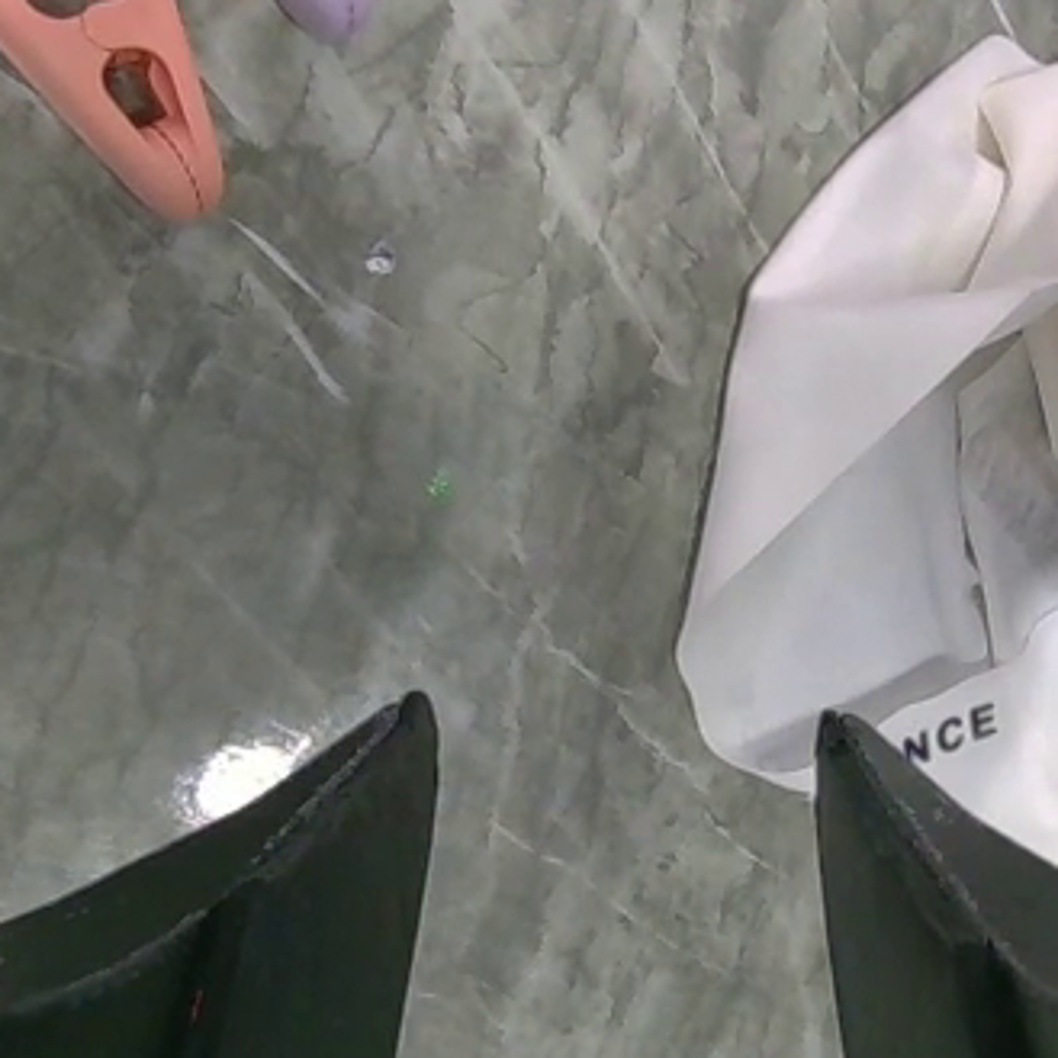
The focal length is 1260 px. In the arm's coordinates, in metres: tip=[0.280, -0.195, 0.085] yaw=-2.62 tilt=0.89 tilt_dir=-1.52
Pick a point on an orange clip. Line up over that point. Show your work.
Orange clip: pixel (117, 72)
Spot straight below the gripper: (424, 641)
Offset right in the image ≈ -0.047 m
Offset up in the image ≈ 0.086 m
Image right, in the arm's axes = (cos(yaw), sin(yaw)) = (cos(-2.62), sin(-2.62)) = (-0.867, -0.498)
Image up, in the arm's axes = (-sin(yaw), cos(yaw)) = (0.498, -0.867)
Move = offset right × image right + offset up × image up = -0.047 × (-0.867, -0.498) + 0.086 × (0.498, -0.867) = (0.084, -0.051) m
New position = tip + move = (0.280, -0.195) + (0.084, -0.051) = (0.364, -0.246) m
Distance to move = √(0.084² + (-0.051)²) = 0.098 m
Lined up before moving (within 0.02 m)? 0.098 ≥ 0.02, so no
